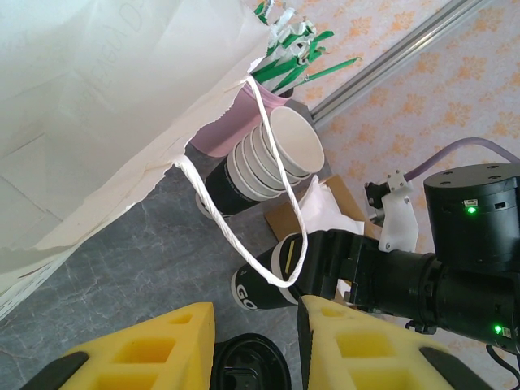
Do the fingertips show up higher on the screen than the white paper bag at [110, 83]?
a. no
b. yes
a
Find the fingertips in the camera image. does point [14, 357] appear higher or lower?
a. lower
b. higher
a
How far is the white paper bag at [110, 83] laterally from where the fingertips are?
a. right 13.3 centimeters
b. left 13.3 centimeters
b
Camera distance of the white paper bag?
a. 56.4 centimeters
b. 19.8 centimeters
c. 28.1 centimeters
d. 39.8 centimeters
c
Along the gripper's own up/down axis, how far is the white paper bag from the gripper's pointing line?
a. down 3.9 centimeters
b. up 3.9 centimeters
b
